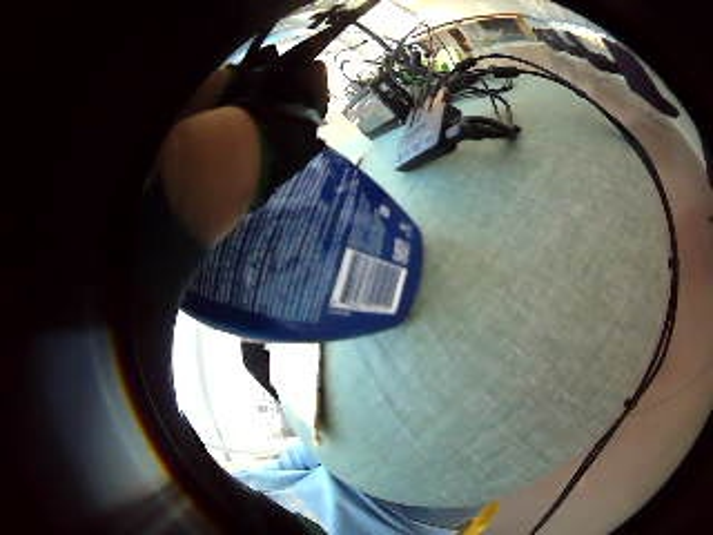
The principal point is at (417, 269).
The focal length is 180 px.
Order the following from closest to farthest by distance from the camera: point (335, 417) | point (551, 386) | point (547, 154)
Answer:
point (551, 386) → point (547, 154) → point (335, 417)

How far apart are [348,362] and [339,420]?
2.75 inches

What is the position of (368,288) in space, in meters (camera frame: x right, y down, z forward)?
(-0.026, 0.010, 0.093)

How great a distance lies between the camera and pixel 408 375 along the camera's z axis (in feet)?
0.363

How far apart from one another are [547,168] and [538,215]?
0.144 feet

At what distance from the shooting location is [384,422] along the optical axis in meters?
0.107

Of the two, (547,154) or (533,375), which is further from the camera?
(547,154)

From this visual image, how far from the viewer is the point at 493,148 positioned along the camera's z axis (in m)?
0.128

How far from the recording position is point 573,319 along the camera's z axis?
6.7cm

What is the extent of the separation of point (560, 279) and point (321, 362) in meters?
0.235

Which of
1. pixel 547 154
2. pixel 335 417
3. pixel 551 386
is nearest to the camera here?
pixel 551 386

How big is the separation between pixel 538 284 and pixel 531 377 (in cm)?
5.0

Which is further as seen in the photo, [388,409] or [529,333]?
[388,409]

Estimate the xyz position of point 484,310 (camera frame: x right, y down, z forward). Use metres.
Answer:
(0.037, 0.023, 0.097)

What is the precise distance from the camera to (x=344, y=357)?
0.154 meters

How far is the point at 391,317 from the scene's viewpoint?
0.369ft

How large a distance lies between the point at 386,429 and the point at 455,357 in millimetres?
85

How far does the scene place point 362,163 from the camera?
0.312 metres

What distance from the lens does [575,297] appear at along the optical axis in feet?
0.228

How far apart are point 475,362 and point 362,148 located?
1.596 ft

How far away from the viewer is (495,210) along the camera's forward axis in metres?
0.112

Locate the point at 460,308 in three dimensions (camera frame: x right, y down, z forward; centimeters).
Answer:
(2.5, 2.3, 10.6)
